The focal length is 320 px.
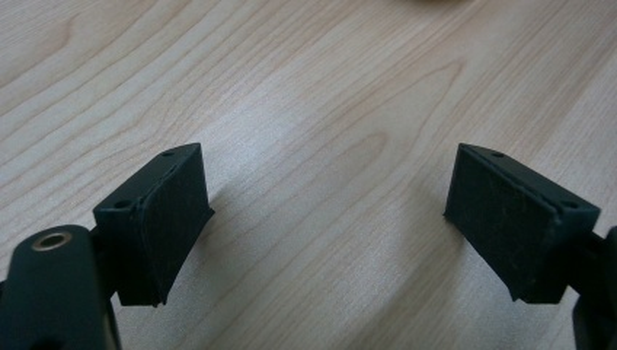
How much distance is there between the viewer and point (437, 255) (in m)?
0.102

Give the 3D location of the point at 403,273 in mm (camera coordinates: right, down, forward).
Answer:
(30, 31, 99)

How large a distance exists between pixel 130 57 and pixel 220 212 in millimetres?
79

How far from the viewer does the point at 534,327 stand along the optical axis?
93 mm

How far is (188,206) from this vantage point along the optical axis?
8.5 centimetres

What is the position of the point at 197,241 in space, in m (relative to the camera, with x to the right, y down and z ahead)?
(-0.036, 0.021, 0.102)

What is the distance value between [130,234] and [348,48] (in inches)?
4.31

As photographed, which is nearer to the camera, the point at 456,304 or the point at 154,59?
the point at 456,304

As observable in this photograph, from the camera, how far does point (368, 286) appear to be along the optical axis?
0.320 ft

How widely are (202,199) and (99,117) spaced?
5.7 cm

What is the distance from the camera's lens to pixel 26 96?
0.397 feet

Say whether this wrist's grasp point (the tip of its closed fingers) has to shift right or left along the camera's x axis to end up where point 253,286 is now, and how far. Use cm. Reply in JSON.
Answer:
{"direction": "left", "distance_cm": 2.2}

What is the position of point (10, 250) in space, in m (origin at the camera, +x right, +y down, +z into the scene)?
(-0.095, 0.024, 0.100)

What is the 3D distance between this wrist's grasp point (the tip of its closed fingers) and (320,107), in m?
0.026

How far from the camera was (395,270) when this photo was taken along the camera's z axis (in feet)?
0.326

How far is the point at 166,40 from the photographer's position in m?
0.134

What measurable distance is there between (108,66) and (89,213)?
0.062 m

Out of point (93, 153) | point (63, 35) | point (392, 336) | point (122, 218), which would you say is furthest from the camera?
point (63, 35)

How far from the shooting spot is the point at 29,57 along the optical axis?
128 mm

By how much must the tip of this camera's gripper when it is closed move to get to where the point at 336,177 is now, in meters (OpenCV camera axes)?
(0.005, 0.005, 0.004)

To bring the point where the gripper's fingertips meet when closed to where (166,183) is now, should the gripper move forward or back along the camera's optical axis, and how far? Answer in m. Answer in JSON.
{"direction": "back", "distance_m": 0.033}

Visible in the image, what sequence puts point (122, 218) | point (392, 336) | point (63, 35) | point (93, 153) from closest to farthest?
1. point (122, 218)
2. point (392, 336)
3. point (93, 153)
4. point (63, 35)

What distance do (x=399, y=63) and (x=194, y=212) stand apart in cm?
10.0

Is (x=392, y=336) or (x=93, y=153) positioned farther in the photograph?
(x=93, y=153)

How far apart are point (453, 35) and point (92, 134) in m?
0.153

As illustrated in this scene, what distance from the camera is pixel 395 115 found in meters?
0.122

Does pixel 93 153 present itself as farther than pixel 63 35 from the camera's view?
No
